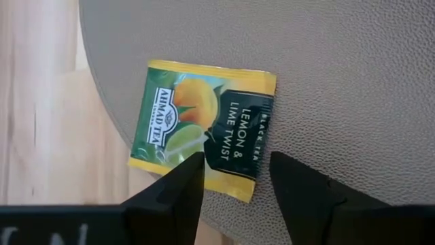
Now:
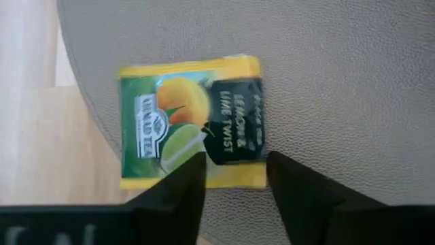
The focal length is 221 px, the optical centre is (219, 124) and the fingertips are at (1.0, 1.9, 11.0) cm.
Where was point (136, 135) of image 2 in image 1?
[149, 122]
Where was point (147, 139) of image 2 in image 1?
[156, 128]
